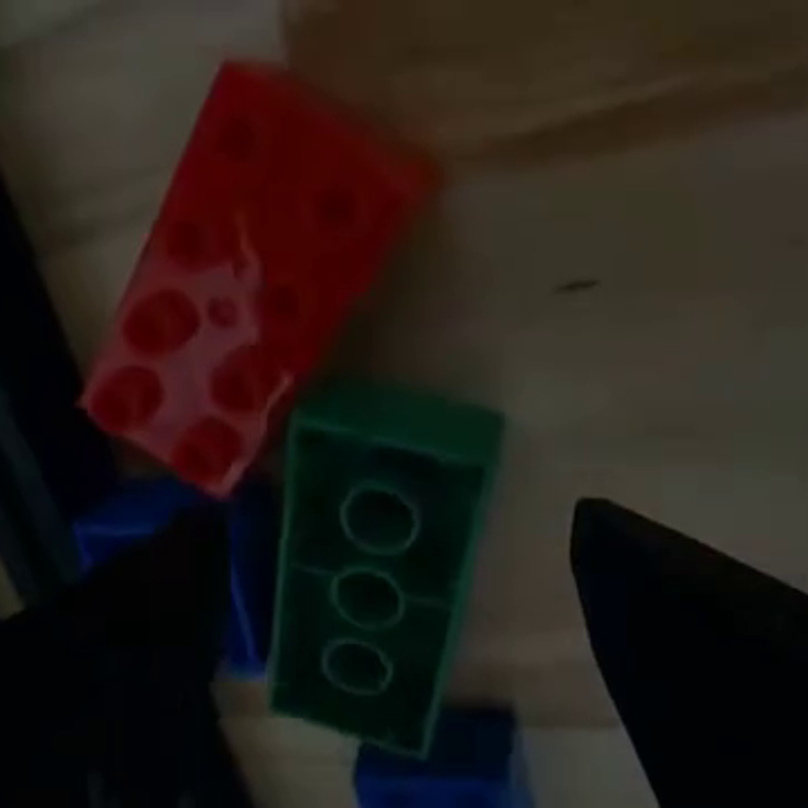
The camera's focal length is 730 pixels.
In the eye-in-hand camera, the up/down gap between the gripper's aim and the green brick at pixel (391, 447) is 1 centimetre up.
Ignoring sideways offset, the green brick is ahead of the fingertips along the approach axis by 1 centimetre.
